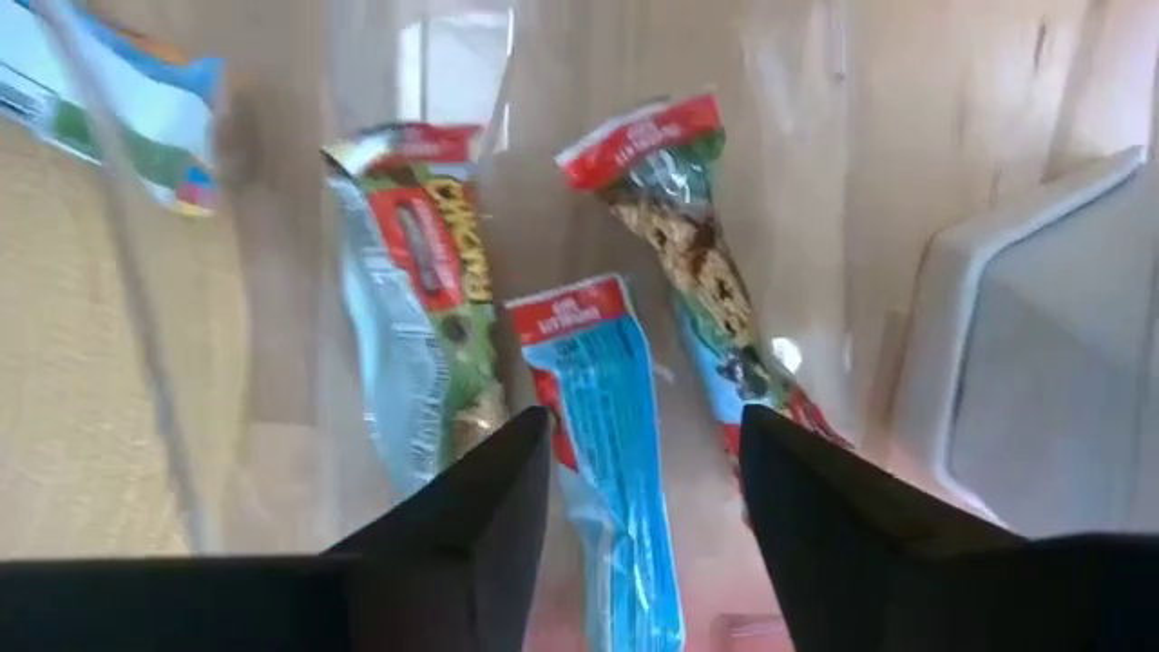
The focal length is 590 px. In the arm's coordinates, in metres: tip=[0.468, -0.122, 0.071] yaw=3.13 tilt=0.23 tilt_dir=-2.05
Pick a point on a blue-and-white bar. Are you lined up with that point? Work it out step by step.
Blue-and-white bar: at (598, 451)
Going straight down, the gripper lands at: (611, 373)
Error right in the image ≈ -0.004 m
Error up in the image ≈ -0.020 m
Image right, in the arm's axes = (cos(yaw), sin(yaw)) = (cos(3.13), sin(3.13)) = (-1.000, 0.012)
Image up, in the arm's axes = (-sin(yaw), cos(yaw)) = (-0.012, -1.000)
Move = error right × image right + error up × image up = -0.004 × (-1.000, 0.012) + (-0.020) × (-0.012, -1.000) = (0.004, 0.020) m
Goal = tip + move = (0.468, -0.122) + (0.004, 0.020) = (0.472, -0.102) m
Length of the move = √(0.004² + 0.020²) = 0.02040 m
Lined up (within 0.02 m)? 0.02040 ≥ 0.02, so no
